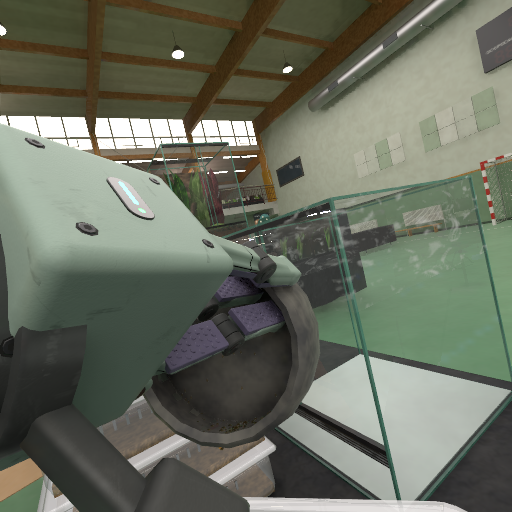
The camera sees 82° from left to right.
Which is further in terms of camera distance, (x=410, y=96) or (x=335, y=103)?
(x=335, y=103)

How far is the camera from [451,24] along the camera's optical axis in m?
10.252

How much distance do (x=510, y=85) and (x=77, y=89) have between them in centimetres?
1636.8

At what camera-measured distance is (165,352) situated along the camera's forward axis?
0.331 ft

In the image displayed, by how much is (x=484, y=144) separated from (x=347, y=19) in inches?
305.52

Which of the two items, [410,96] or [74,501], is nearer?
[74,501]

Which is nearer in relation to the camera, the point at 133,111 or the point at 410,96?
the point at 410,96

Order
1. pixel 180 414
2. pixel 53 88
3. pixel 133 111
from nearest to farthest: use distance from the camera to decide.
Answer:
pixel 180 414 < pixel 53 88 < pixel 133 111

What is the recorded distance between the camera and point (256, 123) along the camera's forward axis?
20142 mm

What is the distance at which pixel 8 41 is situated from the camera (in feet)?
31.936

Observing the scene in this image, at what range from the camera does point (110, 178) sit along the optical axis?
82 mm

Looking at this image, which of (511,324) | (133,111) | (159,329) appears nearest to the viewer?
(159,329)

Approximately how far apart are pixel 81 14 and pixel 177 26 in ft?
10.204

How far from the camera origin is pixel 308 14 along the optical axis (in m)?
11.774

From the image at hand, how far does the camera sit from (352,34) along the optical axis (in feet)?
42.623

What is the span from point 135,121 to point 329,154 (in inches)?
429.20

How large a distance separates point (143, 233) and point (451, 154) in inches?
542.96

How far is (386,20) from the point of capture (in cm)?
1168.8

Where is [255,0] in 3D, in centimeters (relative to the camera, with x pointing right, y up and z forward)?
(-1.8, 899.6, 1042.1)

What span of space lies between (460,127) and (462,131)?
0.165 m

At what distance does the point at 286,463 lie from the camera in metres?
0.495

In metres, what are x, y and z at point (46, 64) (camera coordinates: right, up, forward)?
(-7.905, 7.226, 11.168)

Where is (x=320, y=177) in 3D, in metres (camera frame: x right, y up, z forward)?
(3.663, 4.459, 16.810)
